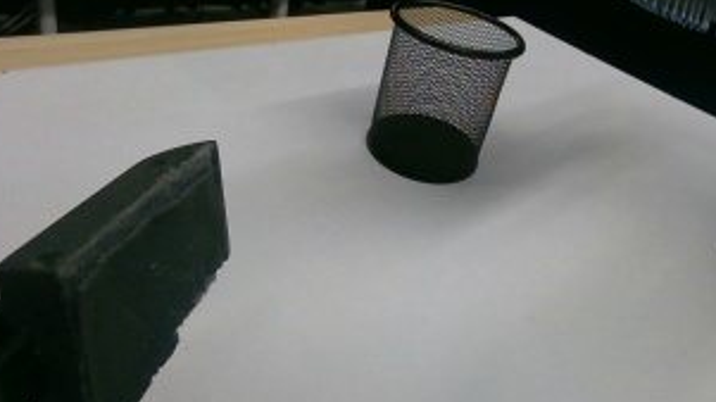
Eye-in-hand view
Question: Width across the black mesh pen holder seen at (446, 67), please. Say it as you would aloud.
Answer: seventy-six millimetres

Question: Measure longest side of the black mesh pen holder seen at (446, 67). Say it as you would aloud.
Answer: one hundred twenty-five millimetres

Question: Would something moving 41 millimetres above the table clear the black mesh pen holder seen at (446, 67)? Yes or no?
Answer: no

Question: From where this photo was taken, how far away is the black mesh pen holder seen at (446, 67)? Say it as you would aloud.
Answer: three hundred eight millimetres

